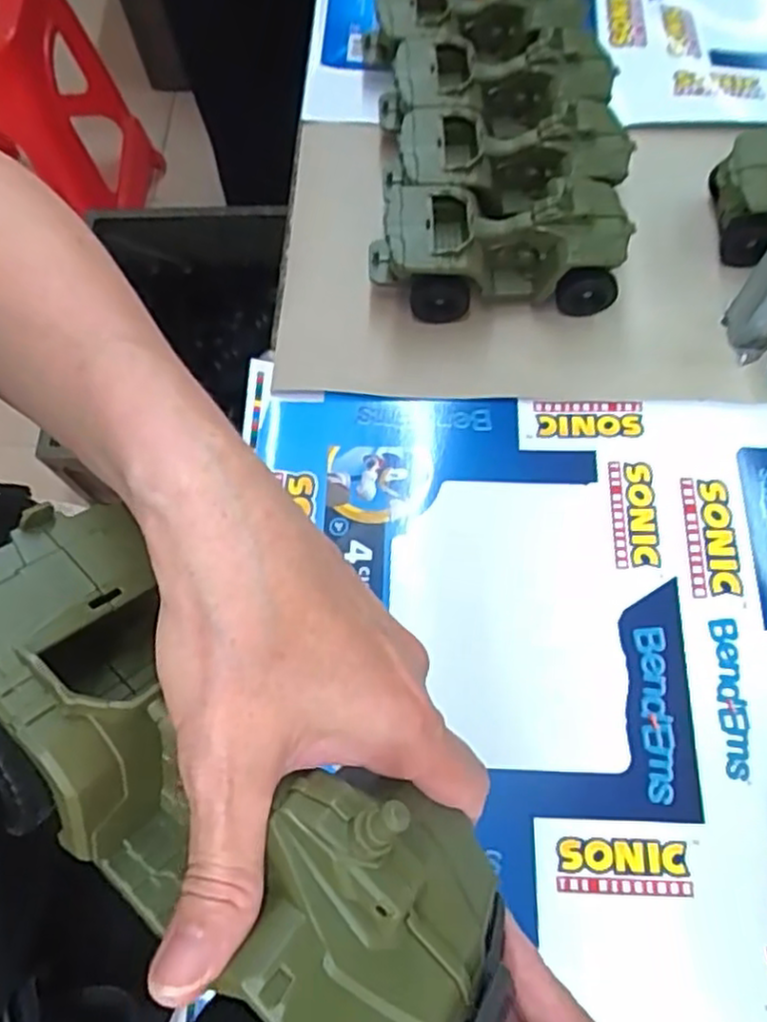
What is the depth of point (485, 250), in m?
0.512
